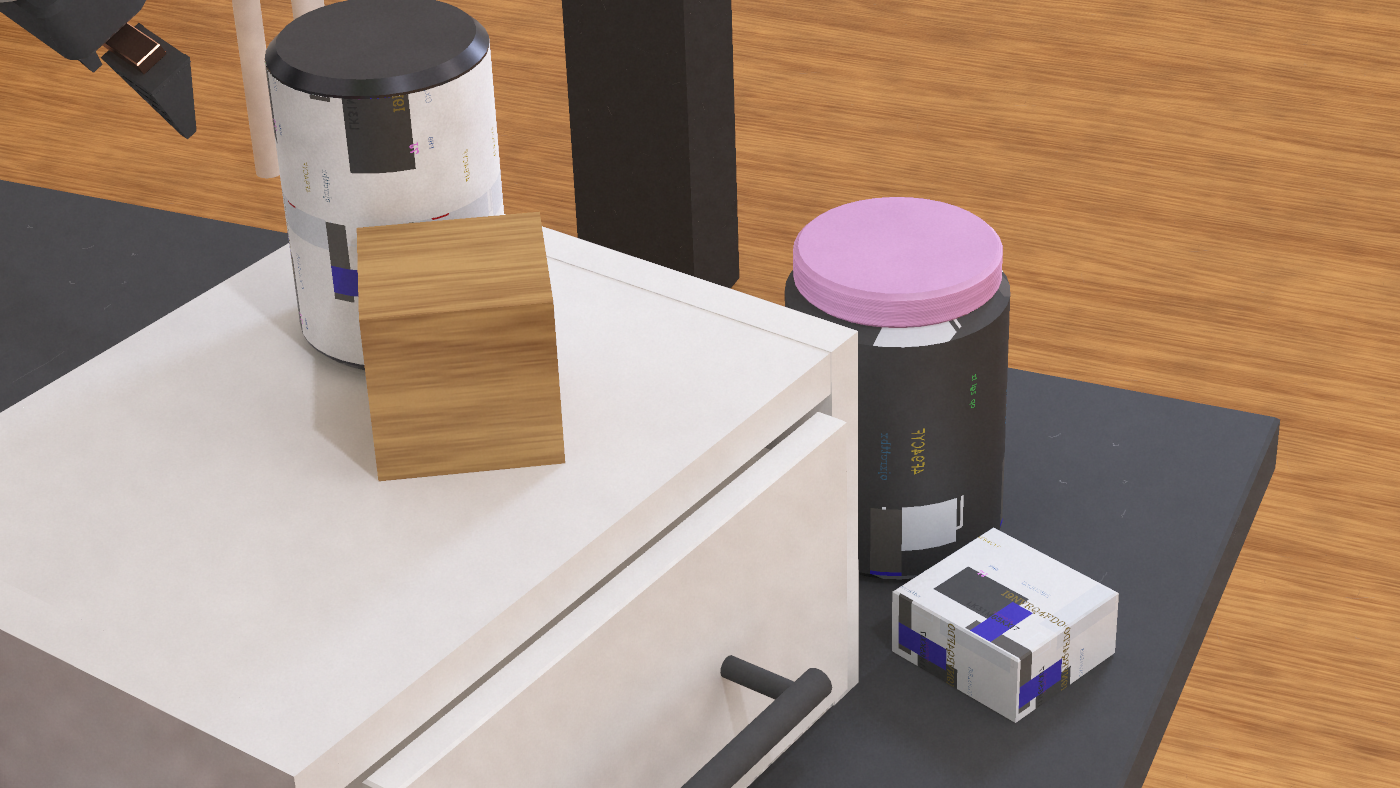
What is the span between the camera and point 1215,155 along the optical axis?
106.36 inches

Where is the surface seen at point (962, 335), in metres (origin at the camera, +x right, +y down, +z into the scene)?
(0.099, -0.022, 0.972)

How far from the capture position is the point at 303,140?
83.9 centimetres

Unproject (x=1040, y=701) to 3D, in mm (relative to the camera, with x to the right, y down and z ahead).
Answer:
(126, 114, 960)

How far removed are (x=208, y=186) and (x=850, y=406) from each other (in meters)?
1.91

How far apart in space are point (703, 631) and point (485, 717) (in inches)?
4.38

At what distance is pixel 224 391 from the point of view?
0.88 meters

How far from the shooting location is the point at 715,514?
32.95 inches

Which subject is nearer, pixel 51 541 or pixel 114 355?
pixel 51 541

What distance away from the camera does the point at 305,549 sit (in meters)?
0.80

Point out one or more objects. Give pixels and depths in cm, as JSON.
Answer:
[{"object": "can", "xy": [376, 141], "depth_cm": 83.1}, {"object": "cube", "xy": [459, 346], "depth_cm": 80.4}]

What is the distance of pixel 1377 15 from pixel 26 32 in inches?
62.39

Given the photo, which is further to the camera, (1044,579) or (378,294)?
(1044,579)

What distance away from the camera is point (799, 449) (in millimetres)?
867

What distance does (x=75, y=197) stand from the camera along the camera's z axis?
52.57 inches

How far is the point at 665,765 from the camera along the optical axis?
849mm

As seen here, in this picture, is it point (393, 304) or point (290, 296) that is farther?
point (290, 296)

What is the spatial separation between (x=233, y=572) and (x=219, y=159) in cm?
204.2
